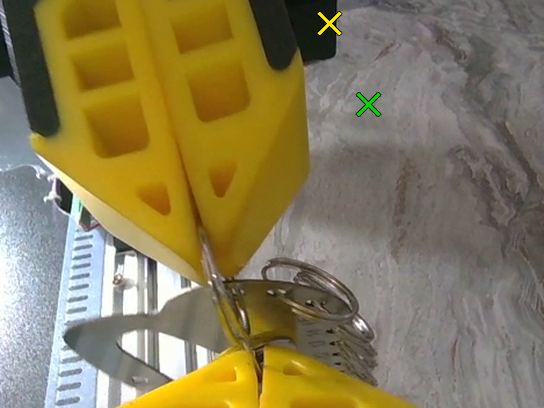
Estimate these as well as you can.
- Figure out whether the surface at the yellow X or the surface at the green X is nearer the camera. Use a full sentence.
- The surface at the green X and the surface at the yellow X differ in depth, and the closer of them is the surface at the yellow X.
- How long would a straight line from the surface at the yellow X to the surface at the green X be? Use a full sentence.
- Measured point to point, the surface at the yellow X and the surface at the green X are 40.2 centimetres apart.
